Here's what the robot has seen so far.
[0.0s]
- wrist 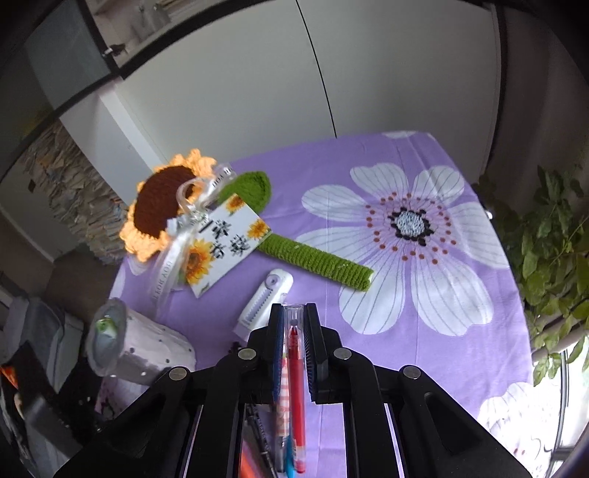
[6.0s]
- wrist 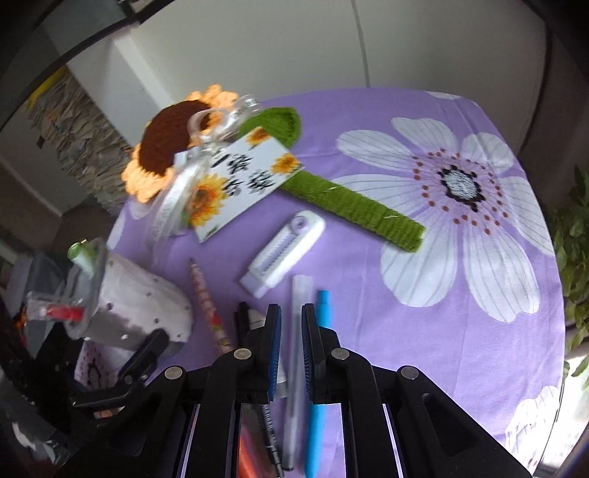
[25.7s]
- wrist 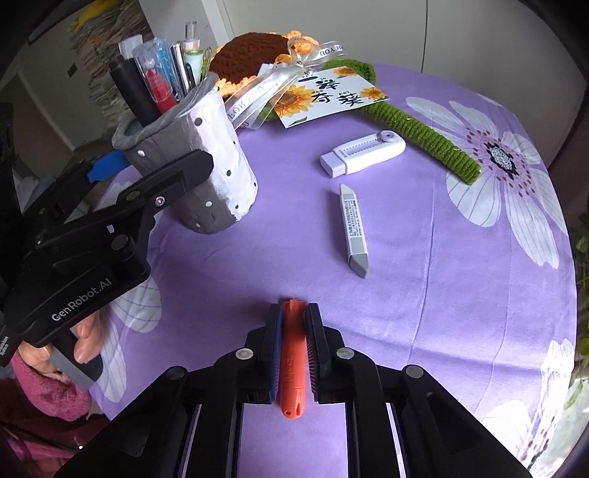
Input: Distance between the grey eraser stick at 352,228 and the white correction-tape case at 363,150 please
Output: 74 mm.
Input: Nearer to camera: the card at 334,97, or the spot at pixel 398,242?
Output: The spot at pixel 398,242.
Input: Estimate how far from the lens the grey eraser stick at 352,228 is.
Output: 132 mm.
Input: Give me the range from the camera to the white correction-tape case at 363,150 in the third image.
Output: 161 mm.
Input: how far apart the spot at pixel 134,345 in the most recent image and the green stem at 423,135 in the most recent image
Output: 297 mm.
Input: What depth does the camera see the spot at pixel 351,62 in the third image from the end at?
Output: 373 mm.
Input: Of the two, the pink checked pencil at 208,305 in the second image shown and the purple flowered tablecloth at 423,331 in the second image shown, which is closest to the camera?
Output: The purple flowered tablecloth.
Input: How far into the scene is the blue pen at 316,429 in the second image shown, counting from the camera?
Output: 111 mm.
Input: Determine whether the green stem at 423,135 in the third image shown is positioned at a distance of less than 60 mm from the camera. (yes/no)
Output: No.
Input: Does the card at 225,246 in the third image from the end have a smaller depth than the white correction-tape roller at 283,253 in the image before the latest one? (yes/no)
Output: No.
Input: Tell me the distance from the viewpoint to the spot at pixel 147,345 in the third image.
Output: 133 mm.
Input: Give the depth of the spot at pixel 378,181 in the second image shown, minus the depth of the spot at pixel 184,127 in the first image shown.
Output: -329 mm.
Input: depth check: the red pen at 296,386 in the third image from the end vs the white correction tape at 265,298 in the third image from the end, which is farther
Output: The white correction tape.
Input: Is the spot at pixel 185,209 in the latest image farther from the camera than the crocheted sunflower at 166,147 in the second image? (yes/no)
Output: No.
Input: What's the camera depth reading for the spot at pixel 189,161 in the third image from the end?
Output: 344 mm.
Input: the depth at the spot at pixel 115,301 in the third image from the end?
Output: 145 mm.
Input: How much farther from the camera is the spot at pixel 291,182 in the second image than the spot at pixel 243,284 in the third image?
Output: 41 mm.
